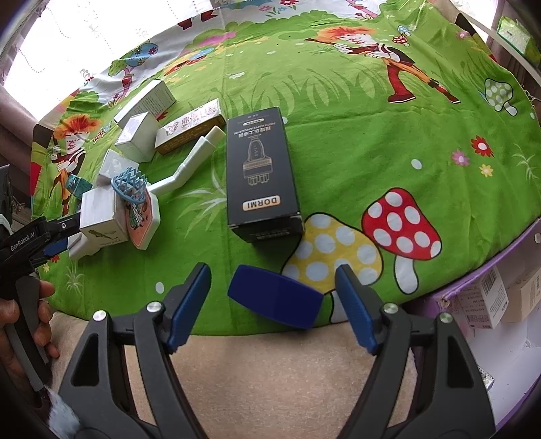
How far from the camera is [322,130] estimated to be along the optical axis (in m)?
0.17

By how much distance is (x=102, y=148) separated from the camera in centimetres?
25.4

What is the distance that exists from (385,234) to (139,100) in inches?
11.83

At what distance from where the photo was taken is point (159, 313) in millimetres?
66

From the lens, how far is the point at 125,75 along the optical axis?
1.153 feet

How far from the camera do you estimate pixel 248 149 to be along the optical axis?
0.401ft

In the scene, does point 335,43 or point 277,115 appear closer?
point 277,115

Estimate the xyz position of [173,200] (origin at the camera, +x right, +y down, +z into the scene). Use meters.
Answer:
(-0.089, -0.009, 0.170)

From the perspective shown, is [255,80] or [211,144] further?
[255,80]

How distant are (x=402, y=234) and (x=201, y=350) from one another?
0.15 meters

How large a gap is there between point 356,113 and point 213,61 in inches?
10.48

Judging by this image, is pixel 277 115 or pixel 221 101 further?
pixel 221 101

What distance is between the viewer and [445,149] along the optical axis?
134 millimetres

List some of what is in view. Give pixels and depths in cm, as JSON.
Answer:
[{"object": "dark blue block", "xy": [276, 295], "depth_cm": 9.9}, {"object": "black DORMI box", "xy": [260, 176], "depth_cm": 11.3}]

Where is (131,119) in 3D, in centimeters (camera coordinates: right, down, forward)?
(-16.5, -10.5, 18.2)

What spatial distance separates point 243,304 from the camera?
0.10m

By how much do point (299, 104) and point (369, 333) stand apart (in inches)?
7.58

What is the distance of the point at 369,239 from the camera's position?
125mm
